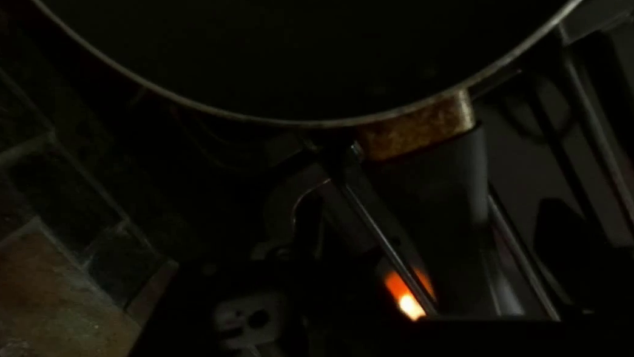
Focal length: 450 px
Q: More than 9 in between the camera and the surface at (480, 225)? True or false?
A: False.
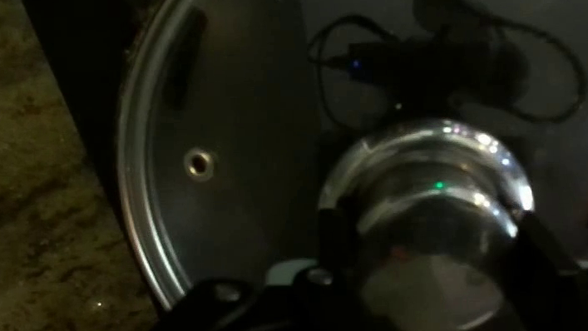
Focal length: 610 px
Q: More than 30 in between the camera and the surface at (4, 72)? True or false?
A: False.
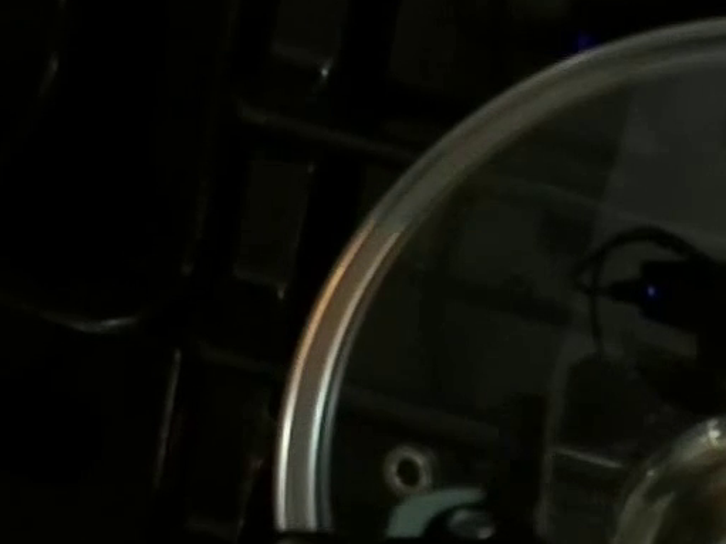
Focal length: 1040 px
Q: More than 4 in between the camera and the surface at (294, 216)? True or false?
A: True.
